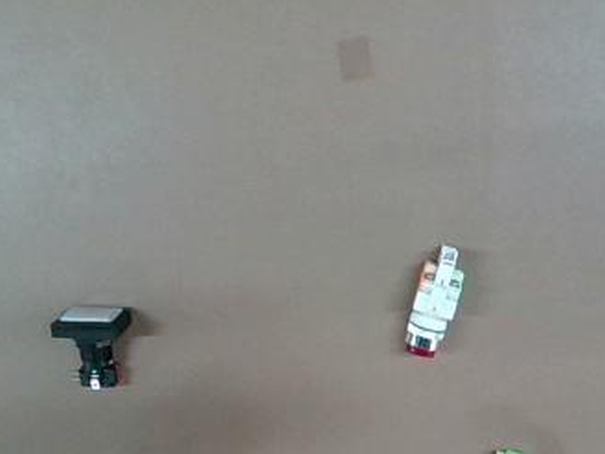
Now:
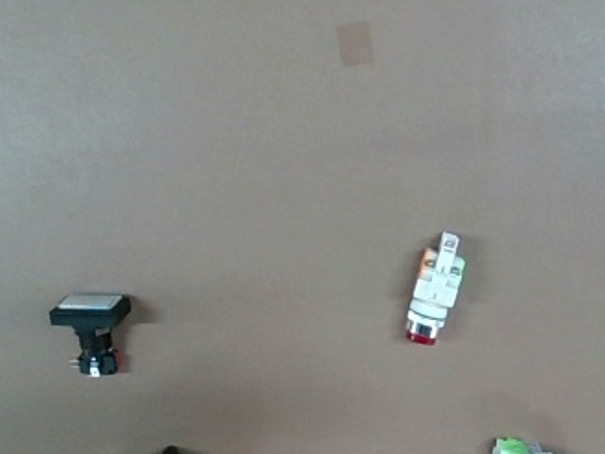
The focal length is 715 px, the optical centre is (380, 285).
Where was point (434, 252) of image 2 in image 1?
[434, 265]
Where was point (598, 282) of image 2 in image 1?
[597, 294]
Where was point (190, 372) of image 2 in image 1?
[191, 384]
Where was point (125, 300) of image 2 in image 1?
[126, 313]
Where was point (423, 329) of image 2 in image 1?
[423, 342]
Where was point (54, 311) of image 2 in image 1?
[55, 324]
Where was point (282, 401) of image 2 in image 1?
[282, 413]
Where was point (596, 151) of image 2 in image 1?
[594, 165]
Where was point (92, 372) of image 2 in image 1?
[93, 384]
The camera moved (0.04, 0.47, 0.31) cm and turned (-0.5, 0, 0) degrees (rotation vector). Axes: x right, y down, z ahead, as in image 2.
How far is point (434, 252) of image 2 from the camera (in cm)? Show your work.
In image 1: (434, 265)
Lens distortion: small
With the camera's turn undone = (434, 265) rotated by (0.5, 0, 0) degrees = (434, 259)
Parallax in y = 259 - 252 = 7 px, too small to triangulate
Depth ~ 52.7 cm
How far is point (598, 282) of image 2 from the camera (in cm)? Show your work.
In image 1: (597, 294)
Lens distortion: small
With the camera's turn undone = (597, 294) rotated by (0.5, 0, 0) degrees = (597, 288)
Parallax in y = 288 - 282 = 6 px, too small to triangulate
Depth ~ 54.4 cm
